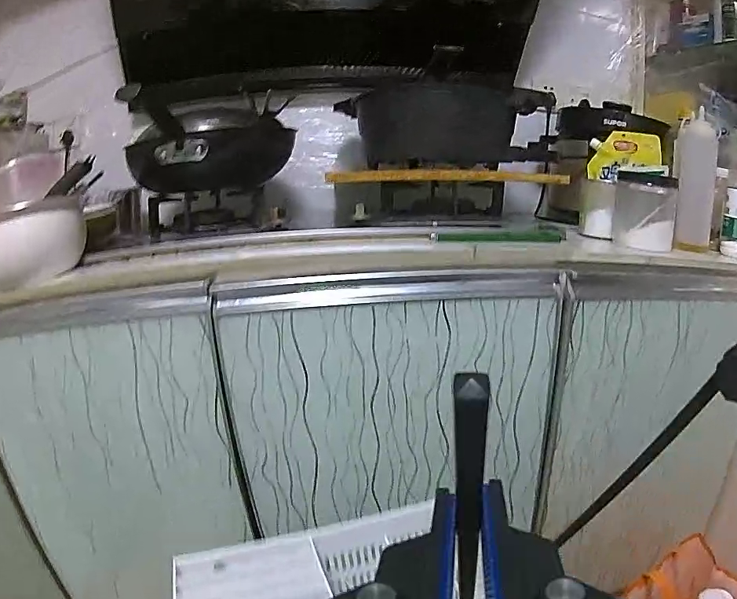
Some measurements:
Question: For this image, is point (735, 447) less than 30 centimeters away from the camera?
a: No b: Yes
Answer: a

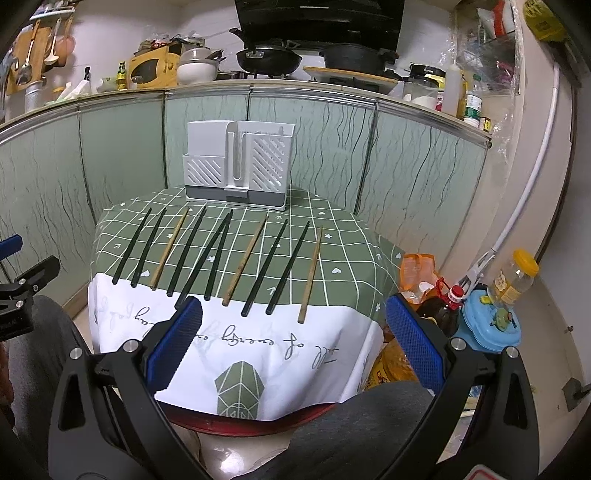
Question: For this image, is point (444, 96) less than 26 centimeters away from the camera?
a: Yes b: No
Answer: b

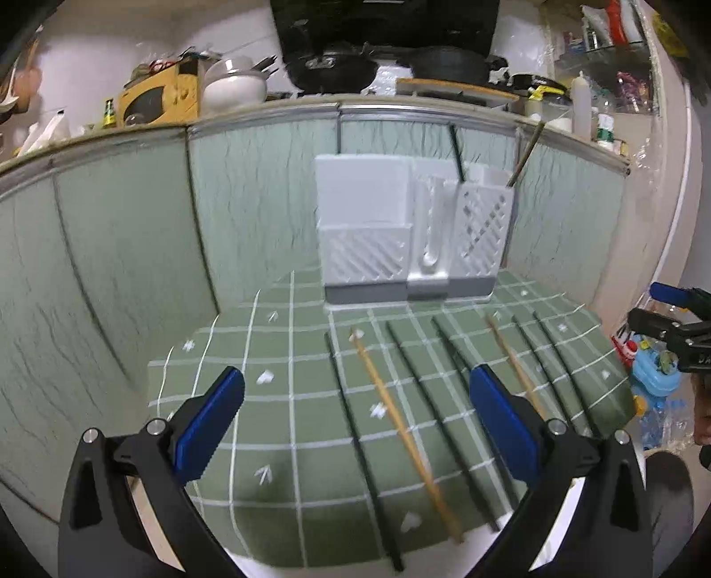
Question: For this image, is point (343, 403) less than 50 centimeters away from the camera?
a: Yes b: No
Answer: a

